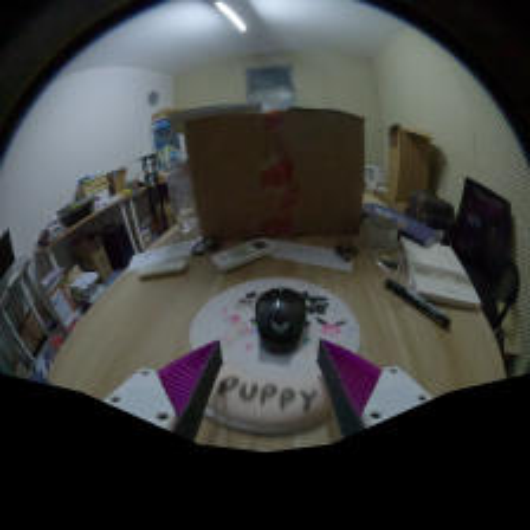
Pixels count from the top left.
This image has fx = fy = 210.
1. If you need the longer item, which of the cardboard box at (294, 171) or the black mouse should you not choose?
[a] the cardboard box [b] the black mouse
b
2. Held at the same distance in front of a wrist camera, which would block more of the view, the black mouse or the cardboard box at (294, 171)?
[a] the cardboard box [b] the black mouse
a
